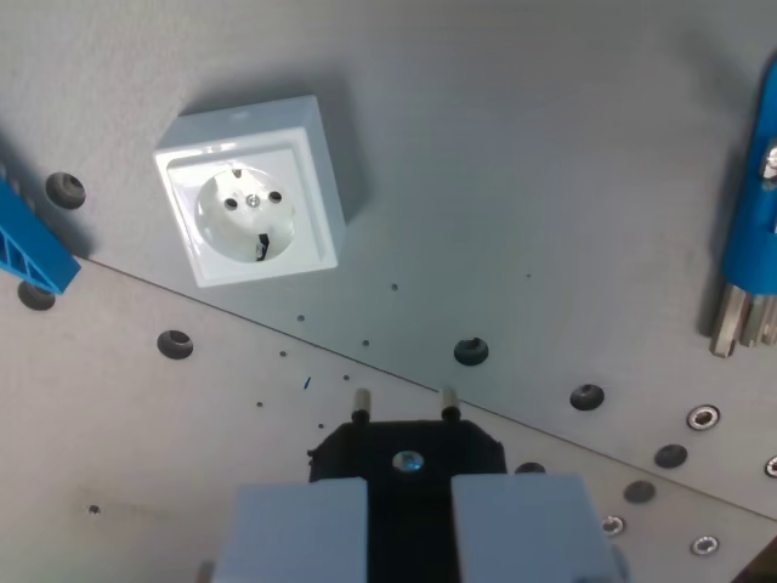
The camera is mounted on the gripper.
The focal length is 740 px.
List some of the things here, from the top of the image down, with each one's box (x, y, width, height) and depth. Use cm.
white power socket: [155, 96, 190, 191]; 30.6 cm
blue plastic part: [0, 179, 80, 115]; 32.4 cm

